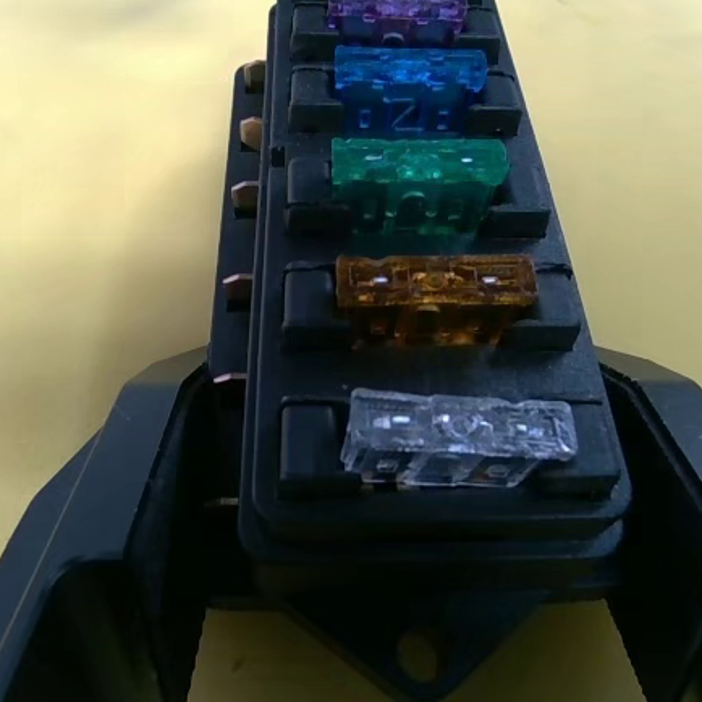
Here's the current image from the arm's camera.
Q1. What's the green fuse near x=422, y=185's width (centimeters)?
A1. 1.1 centimeters

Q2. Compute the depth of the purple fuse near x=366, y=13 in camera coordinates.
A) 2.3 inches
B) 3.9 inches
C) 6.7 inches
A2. B) 3.9 inches

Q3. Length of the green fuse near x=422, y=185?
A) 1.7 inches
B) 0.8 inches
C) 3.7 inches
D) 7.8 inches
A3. B) 0.8 inches

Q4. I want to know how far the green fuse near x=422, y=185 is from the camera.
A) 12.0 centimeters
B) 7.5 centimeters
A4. B) 7.5 centimeters

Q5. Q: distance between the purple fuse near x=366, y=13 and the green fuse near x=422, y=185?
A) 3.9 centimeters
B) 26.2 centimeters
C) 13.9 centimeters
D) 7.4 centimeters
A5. A) 3.9 centimeters

